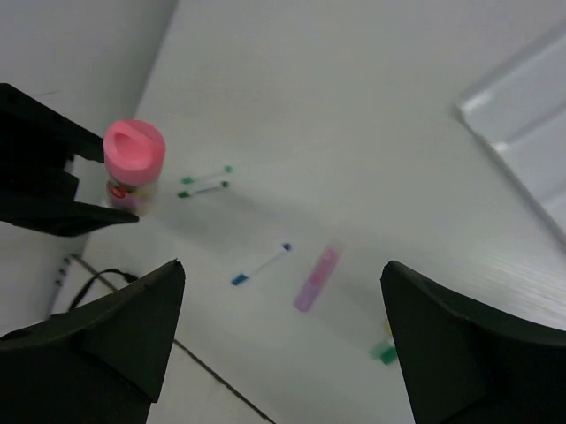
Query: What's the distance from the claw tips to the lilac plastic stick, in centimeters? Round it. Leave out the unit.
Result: 36
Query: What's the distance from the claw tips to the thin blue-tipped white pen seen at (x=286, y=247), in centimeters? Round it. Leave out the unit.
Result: 40
